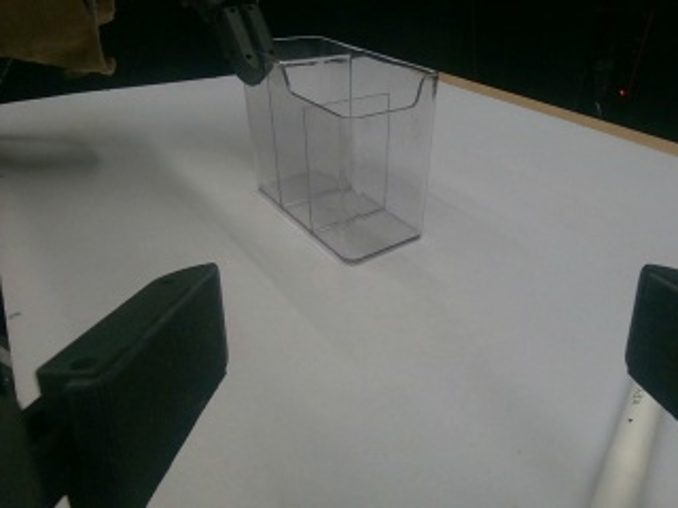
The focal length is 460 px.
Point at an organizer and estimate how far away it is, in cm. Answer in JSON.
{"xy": [346, 144], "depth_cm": 22.6}
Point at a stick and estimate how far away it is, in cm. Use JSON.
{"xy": [628, 449], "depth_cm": 16.5}
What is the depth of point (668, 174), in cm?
38.2
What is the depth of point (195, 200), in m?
0.329
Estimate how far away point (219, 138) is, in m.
0.431
